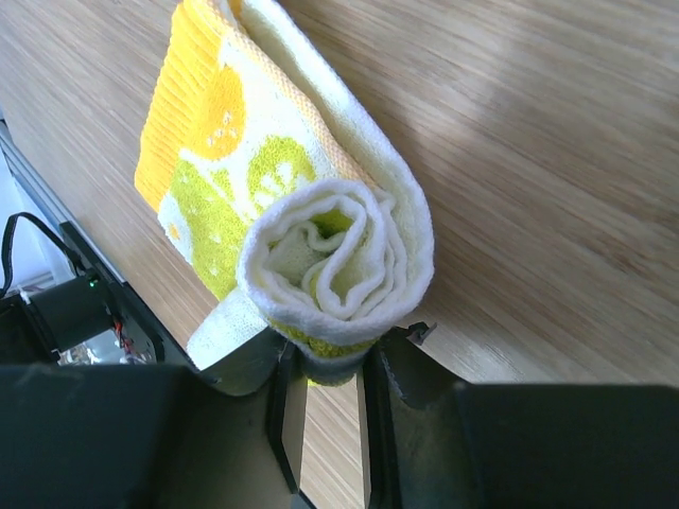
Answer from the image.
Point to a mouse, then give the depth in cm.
This image doesn't seem to have a mouse in it.
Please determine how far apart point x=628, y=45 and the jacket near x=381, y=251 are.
I can't spot any jacket.
